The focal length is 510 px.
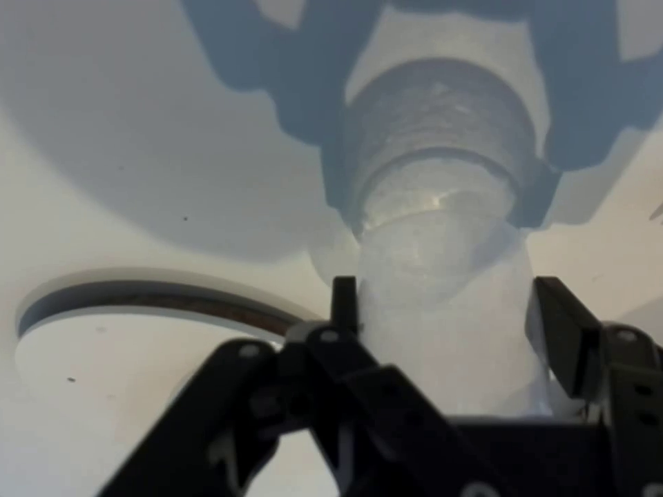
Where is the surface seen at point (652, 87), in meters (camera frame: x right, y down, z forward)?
(0.086, -0.043, 0.133)

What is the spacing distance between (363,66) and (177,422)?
10.0cm

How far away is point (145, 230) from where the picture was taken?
0.658 ft

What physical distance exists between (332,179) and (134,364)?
15.0 centimetres

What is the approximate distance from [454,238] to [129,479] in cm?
10.4

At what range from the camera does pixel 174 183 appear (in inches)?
7.07

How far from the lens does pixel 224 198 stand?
0.597ft

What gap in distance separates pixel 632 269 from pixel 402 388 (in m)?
0.136

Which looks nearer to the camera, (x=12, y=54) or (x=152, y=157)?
(x=12, y=54)

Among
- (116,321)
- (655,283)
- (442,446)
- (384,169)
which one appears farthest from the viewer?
(116,321)

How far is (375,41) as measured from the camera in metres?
0.133

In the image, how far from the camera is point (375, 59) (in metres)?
0.137

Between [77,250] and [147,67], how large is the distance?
0.101 meters

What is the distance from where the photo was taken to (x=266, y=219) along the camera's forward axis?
18.8 centimetres

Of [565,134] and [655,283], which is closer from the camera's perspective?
[565,134]

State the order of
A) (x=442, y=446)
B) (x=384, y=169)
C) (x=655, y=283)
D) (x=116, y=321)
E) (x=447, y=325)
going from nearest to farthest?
1. (x=442, y=446)
2. (x=447, y=325)
3. (x=384, y=169)
4. (x=655, y=283)
5. (x=116, y=321)

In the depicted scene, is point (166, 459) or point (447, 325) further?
point (447, 325)

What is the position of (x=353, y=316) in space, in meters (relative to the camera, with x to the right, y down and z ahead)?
(0.006, 0.018, 0.135)

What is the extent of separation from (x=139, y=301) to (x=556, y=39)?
0.188m

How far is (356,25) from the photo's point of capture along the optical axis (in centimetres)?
13.0

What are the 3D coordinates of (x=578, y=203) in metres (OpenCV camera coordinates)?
(0.082, -0.015, 0.165)

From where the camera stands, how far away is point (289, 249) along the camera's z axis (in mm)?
199

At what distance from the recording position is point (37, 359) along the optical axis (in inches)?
10.31
